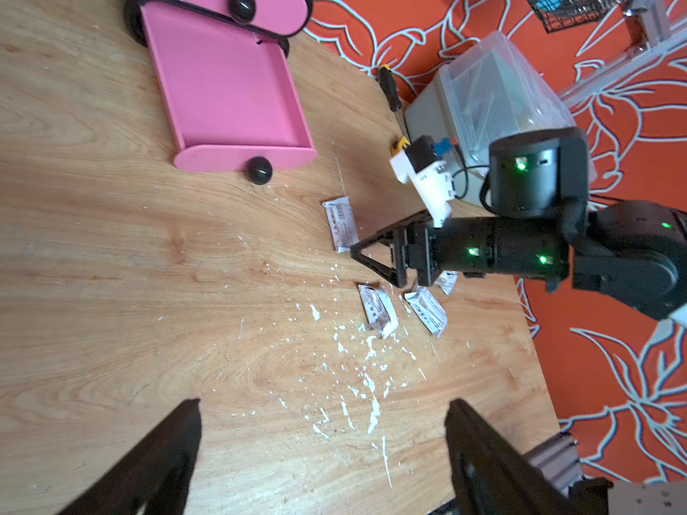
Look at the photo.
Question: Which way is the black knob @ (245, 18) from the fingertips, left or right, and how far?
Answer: 0.082 m left or so.

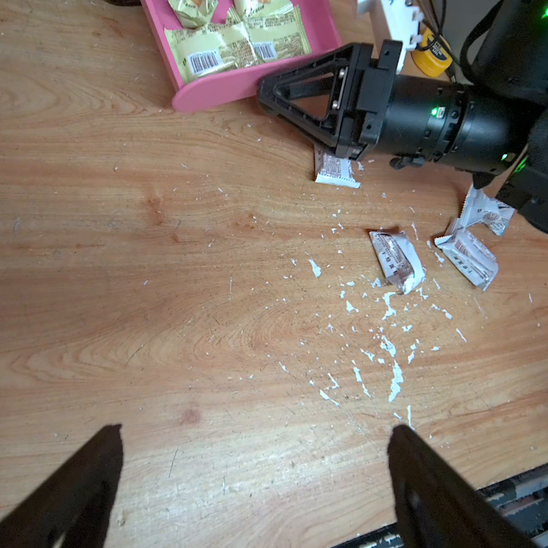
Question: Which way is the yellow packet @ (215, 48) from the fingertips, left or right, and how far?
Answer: 0.032 m left or so.

